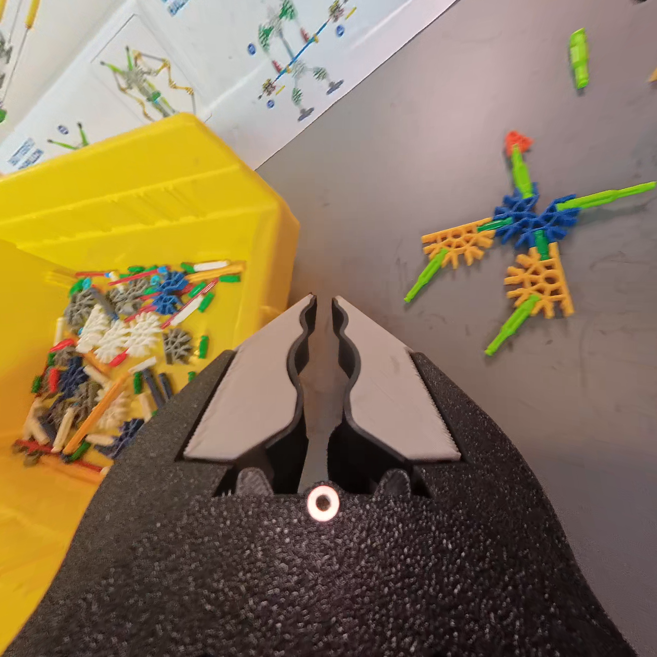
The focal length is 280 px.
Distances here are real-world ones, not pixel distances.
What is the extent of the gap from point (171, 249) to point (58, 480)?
0.20 meters

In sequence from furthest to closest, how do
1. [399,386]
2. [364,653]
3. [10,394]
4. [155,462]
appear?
1. [10,394]
2. [399,386]
3. [155,462]
4. [364,653]

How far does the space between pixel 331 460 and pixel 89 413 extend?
0.700 ft

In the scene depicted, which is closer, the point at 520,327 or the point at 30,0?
the point at 520,327

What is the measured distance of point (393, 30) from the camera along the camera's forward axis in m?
0.22

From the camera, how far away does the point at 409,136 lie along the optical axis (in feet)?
0.63

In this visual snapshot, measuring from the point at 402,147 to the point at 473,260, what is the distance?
99 mm

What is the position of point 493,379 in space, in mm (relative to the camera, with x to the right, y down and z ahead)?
(85, 26, 142)

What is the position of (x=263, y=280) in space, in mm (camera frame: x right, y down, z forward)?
(-34, -26, 146)

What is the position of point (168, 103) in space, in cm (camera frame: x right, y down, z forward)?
(-13.7, -19.2, 23.5)

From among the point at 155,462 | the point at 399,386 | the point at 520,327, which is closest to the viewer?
the point at 155,462

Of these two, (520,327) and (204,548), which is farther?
(520,327)

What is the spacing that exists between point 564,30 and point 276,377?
0.883ft

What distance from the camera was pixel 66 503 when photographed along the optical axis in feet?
0.61

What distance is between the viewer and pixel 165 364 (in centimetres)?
22.0

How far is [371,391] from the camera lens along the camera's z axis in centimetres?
8.1

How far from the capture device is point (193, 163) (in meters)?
0.14

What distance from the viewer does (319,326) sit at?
0.609ft

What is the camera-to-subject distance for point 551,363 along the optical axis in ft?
0.44

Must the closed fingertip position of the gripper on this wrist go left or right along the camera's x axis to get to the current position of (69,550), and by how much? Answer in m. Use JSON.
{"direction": "left", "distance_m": 0.048}

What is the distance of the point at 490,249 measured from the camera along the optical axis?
0.16 meters

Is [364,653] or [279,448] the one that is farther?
[279,448]

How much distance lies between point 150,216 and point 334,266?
12.7 cm

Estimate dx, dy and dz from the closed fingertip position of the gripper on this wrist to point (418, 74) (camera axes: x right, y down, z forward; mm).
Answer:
(66, -172, 50)

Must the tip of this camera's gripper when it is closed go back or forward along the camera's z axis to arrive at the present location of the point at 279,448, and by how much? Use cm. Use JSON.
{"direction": "back", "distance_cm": 8.5}

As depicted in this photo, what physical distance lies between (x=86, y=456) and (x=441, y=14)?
1.465 ft

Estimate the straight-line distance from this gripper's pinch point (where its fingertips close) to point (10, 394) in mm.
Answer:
322
